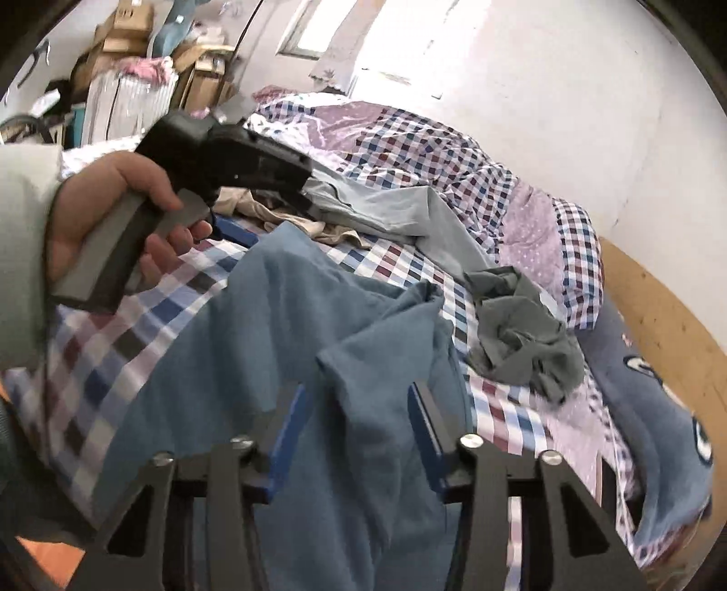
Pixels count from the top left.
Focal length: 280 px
Q1. What's the distance to the spot at pixel x=181, y=451 from the camera position? Use a full sentence.
A1. Along the camera's viewing axis, the spot at pixel x=181, y=451 is 13.2 cm out.

Q2. Check the photo: how much farther is the spot at pixel x=484, y=430 than the spot at pixel x=252, y=540? Use a full sentence.
A2. Seen from the camera, the spot at pixel x=484, y=430 lies further off than the spot at pixel x=252, y=540 by about 20.8 cm.

Q3. How far is the spot at pixel x=556, y=362 beyond the spot at pixel x=223, y=424 as seen from the camera? Use a full sentence.
A3. Along the optical axis, the spot at pixel x=556, y=362 is offset behind the spot at pixel x=223, y=424 by 22.0 cm.

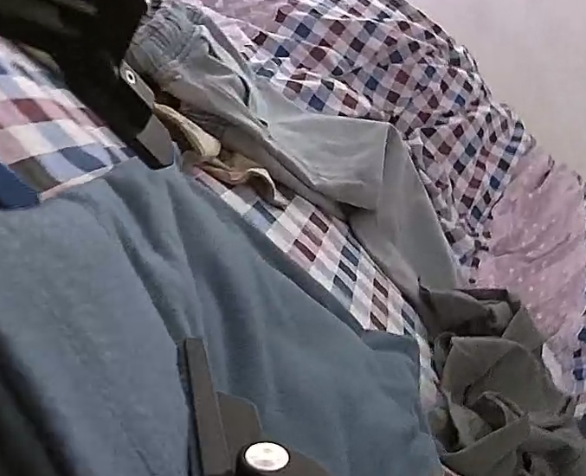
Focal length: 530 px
Q4. What's the distance to the spot at pixel x=477, y=452 from the camera position? Use a full sentence.
A4. Along the camera's viewing axis, the spot at pixel x=477, y=452 is 39.7 cm out.

Q5. Check the photo: how much farther is the spot at pixel x=563, y=93 than the spot at pixel x=137, y=112? Use a full sentence.
A5. Seen from the camera, the spot at pixel x=563, y=93 lies further off than the spot at pixel x=137, y=112 by about 116.6 cm.

Q6. How far is the spot at pixel x=396, y=242 beyond the spot at pixel x=241, y=327 as seen from the camera? Use a full sentence.
A6. Along the optical axis, the spot at pixel x=396, y=242 is offset behind the spot at pixel x=241, y=327 by 45.5 cm.

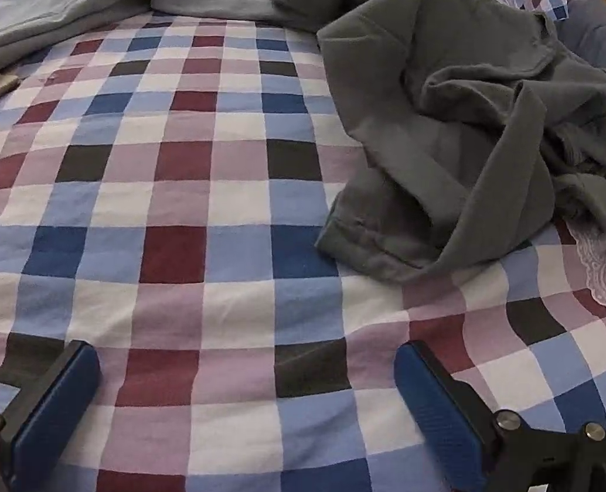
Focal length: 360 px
Q7. What's the distance to the spot at pixel x=340, y=151 from the camera position? Use a full sentence.
A7. Along the camera's viewing axis, the spot at pixel x=340, y=151 is 18.2 cm out.

Q8. Check the photo: how much farther is the spot at pixel x=256, y=212 than the spot at pixel x=65, y=428? Use a full sentence.
A8. Seen from the camera, the spot at pixel x=256, y=212 lies further off than the spot at pixel x=65, y=428 by about 7.9 cm.

Q9. How far is the spot at pixel x=380, y=63 beyond the spot at pixel x=4, y=221 as seen from the camera? Use a full sentence.
A9. Along the optical axis, the spot at pixel x=380, y=63 is offset behind the spot at pixel x=4, y=221 by 5.0 cm.

